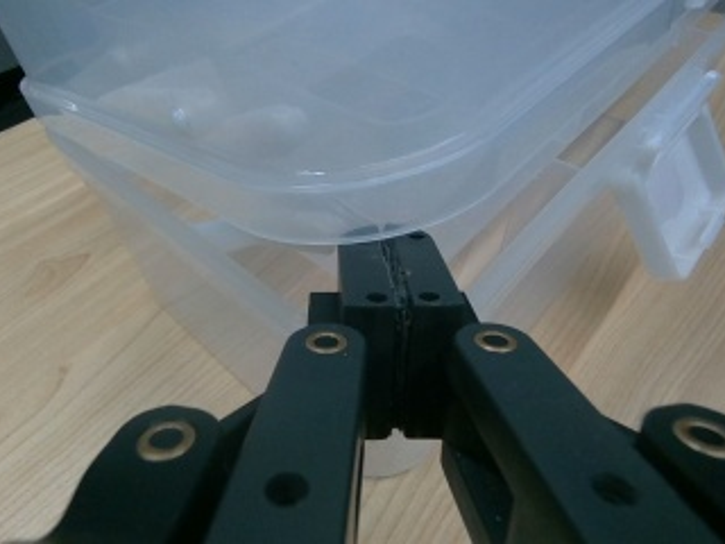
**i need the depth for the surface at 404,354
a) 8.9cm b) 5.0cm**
a)

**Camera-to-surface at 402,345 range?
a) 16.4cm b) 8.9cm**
b)

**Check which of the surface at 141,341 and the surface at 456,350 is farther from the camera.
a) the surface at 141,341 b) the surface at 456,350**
a)

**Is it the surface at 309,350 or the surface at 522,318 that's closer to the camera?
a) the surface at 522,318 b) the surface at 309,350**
b)

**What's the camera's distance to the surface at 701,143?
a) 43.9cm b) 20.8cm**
b)

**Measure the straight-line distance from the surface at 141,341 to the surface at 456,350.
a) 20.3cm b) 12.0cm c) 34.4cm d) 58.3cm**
a)

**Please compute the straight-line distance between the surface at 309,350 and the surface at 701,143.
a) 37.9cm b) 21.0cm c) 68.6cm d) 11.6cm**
b)

